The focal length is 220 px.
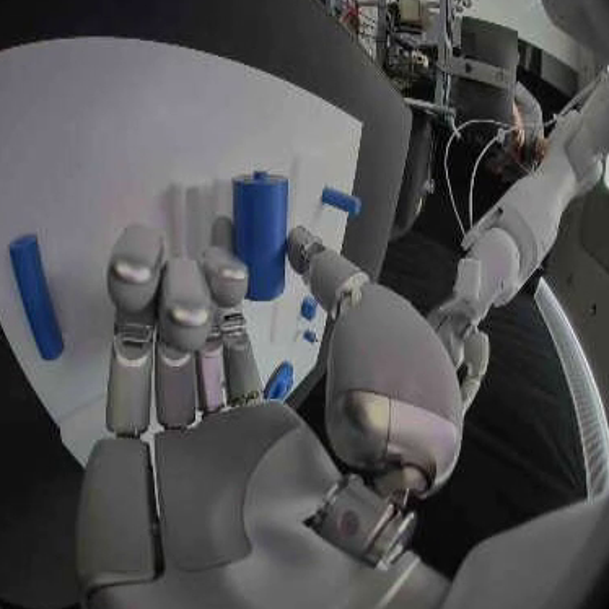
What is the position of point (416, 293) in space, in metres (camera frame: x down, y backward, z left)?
(-0.056, -1.833, -0.991)

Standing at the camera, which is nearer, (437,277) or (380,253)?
(380,253)

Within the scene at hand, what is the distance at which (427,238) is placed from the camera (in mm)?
2661

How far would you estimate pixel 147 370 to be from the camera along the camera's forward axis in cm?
7.0

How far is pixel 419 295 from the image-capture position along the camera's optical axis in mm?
1817

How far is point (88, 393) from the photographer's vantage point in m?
0.095

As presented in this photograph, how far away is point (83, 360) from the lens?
87 millimetres

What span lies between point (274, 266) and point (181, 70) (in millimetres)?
108

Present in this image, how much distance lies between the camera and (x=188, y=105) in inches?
3.48

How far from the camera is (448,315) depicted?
0.312 meters

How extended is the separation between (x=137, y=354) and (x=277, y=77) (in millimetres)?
177

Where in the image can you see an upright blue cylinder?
(261,233)

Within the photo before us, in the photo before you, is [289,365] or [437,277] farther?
[437,277]

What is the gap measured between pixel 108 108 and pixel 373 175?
0.414 meters

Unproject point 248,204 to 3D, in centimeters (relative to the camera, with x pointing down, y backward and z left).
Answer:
(-4.4, -11.0, 3.0)

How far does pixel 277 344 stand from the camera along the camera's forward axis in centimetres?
28.4

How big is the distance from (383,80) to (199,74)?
13.63 inches

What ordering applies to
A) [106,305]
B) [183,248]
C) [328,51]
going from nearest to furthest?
[106,305] → [183,248] → [328,51]
